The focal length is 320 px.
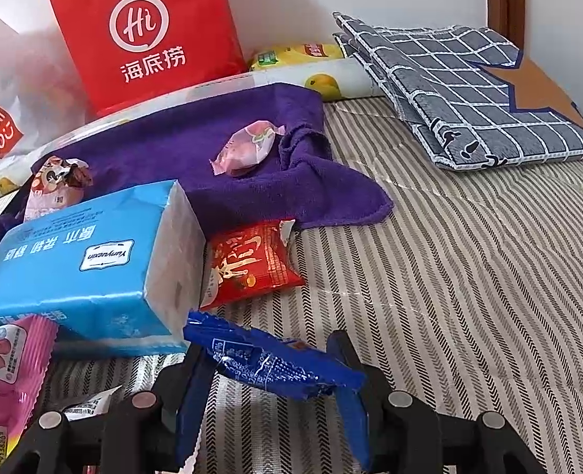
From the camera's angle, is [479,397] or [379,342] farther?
[379,342]

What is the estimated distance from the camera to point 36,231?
0.155m

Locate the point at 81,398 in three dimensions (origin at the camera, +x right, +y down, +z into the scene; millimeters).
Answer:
(-103, 79, 120)

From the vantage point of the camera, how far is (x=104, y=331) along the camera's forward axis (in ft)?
0.419

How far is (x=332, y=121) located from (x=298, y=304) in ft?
0.748

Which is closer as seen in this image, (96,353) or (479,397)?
(479,397)

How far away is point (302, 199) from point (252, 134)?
3.23 inches

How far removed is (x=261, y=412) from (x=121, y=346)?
0.254 feet

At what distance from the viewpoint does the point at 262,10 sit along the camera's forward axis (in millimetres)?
412

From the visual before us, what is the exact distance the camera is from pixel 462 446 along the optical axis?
0.203 ft

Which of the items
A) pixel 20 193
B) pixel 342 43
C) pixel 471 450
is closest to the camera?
pixel 471 450

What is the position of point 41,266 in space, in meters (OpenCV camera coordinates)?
(-0.128, 0.013, 0.130)

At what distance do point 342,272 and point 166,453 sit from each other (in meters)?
0.136

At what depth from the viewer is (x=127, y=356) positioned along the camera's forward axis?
15.1 cm

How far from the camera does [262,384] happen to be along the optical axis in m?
0.090

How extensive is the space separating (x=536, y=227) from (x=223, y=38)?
0.384 m

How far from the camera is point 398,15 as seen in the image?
1.392 feet

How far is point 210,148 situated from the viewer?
303 mm

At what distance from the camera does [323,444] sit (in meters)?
0.111

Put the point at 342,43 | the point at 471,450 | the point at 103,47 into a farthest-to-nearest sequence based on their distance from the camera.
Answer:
the point at 342,43
the point at 103,47
the point at 471,450

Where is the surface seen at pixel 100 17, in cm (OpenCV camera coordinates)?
(-23.9, -29.3, 29.4)

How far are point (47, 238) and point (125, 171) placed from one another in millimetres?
181
